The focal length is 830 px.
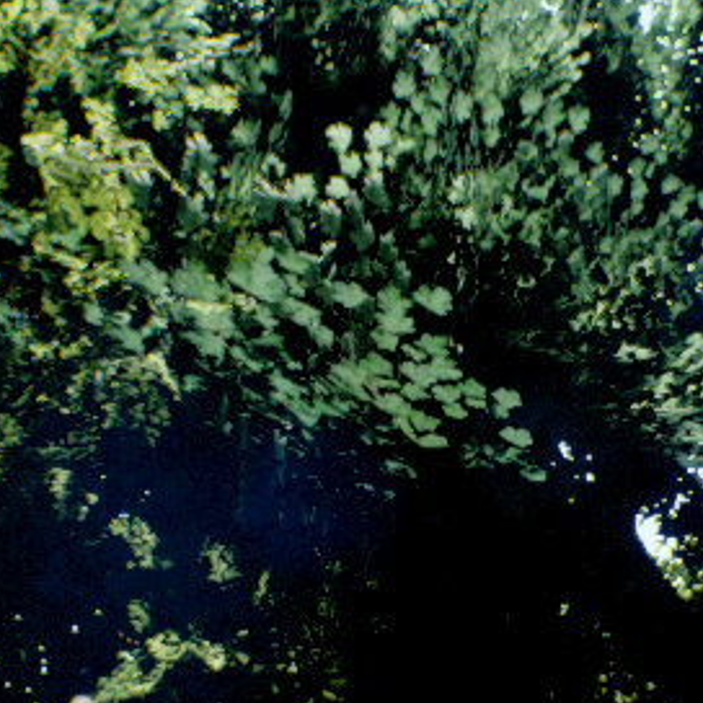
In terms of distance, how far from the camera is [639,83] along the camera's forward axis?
29.3 metres

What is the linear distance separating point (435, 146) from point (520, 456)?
7.53m

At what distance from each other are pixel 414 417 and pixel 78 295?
5049mm

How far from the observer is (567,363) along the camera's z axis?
1877 centimetres

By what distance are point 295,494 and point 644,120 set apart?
23.6 meters

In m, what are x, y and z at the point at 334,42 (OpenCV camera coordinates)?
(-0.21, -7.53, 22.19)

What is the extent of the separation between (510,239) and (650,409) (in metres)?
4.53

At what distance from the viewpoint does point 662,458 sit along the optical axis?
17.2 metres

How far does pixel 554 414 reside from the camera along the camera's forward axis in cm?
1882

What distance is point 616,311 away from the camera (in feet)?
57.3

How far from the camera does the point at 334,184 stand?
16.8 meters

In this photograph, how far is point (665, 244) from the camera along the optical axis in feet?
55.7

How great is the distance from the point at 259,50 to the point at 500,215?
11378mm

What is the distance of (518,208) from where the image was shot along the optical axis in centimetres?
1678

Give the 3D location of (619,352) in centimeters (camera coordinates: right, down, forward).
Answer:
(534, 8, 1594)

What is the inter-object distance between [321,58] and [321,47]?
5.27 feet

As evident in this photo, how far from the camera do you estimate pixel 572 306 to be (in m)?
17.7

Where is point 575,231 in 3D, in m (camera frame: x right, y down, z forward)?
(4.59, -2.32, 16.69)
